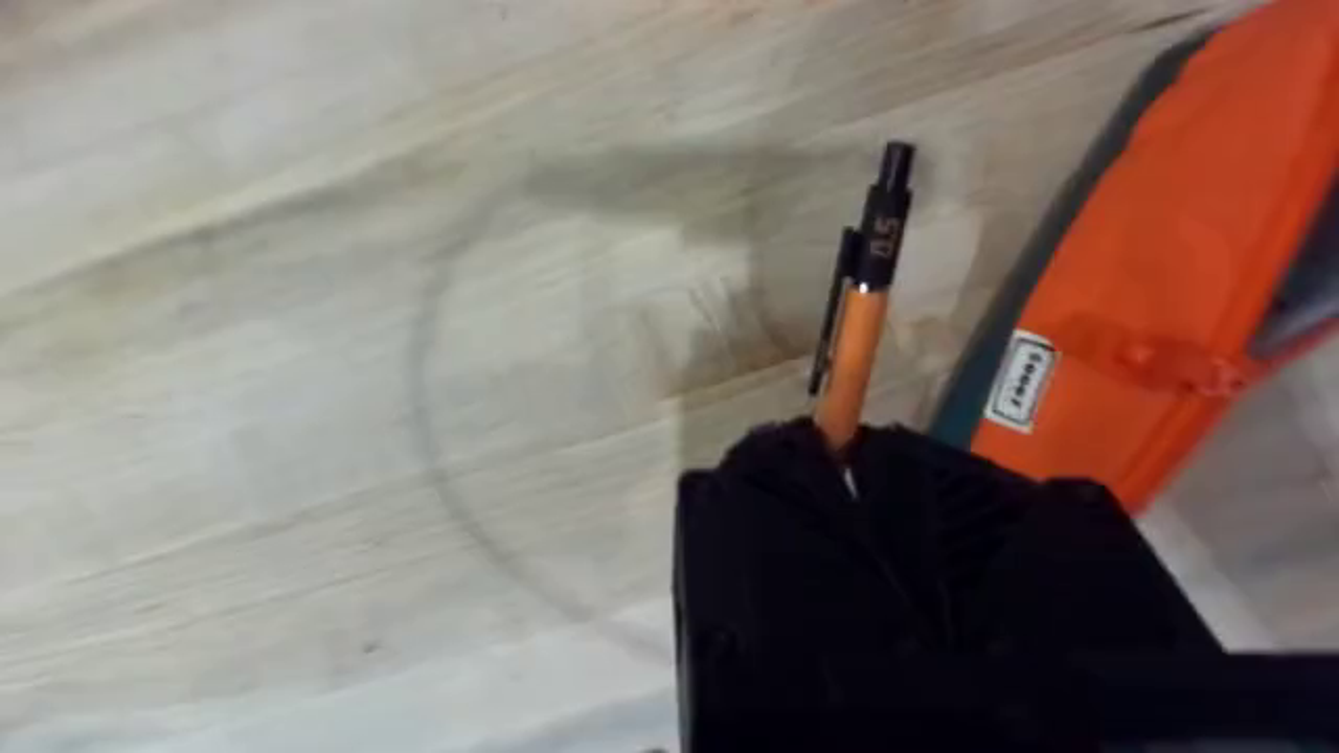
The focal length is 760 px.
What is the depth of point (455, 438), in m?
0.354
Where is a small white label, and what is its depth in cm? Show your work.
Location: (1030, 358)
Edges: (1006, 426), (1039, 336)
Span in the image = sqrt((1039 - 1006)^2 + (426 - 336)^2) = 96 px
True span ≈ 3.7 cm
Distance from the camera = focal length * true span / span in the image = 760 * 3.7 / 96 = 29.3 cm
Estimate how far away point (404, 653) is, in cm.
37.2
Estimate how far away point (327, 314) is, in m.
0.348
